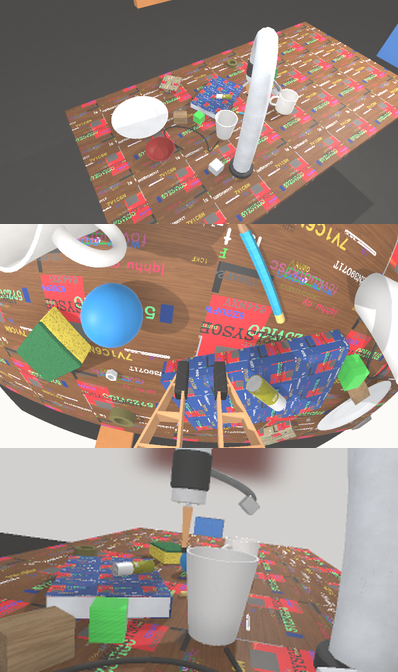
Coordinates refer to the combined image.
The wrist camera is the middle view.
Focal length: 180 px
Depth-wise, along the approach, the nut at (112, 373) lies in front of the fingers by 0.056 m.
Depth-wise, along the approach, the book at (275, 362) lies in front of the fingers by 0.033 m.
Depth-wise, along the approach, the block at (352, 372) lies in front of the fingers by 0.031 m.
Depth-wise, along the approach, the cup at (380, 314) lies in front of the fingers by 0.015 m.
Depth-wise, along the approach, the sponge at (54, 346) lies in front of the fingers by 0.026 m.
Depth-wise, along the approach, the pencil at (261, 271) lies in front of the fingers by 0.055 m.
